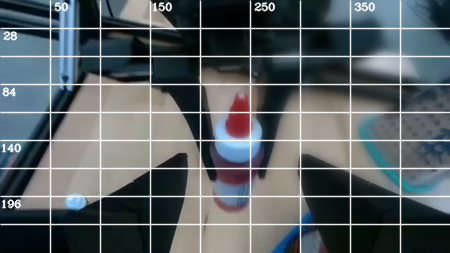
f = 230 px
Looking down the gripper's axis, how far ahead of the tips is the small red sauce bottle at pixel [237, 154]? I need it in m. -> about 0.018 m
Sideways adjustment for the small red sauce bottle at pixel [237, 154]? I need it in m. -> left 0.003 m
